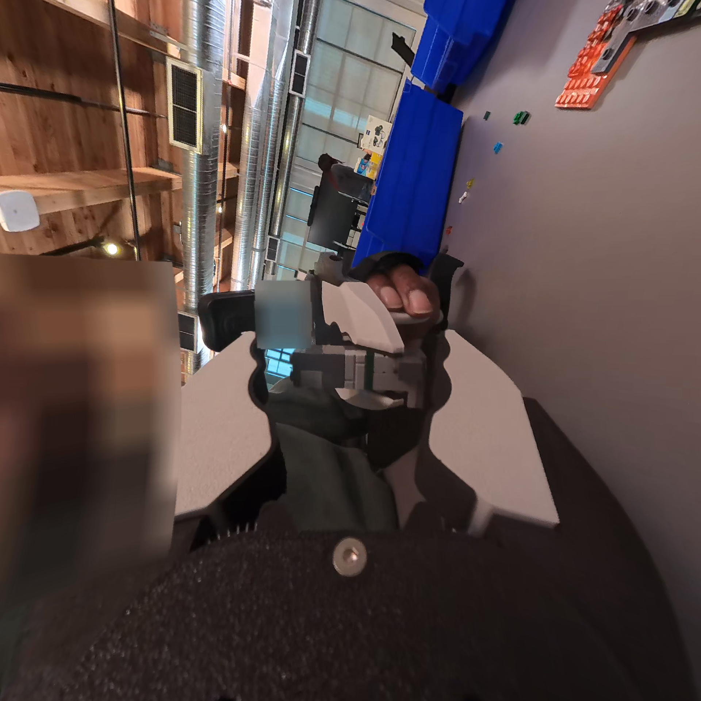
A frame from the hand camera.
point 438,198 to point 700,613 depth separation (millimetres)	333
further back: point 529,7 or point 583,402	point 529,7
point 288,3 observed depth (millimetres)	4559
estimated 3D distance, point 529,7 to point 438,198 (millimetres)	212
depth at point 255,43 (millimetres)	4406
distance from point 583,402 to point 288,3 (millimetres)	7070
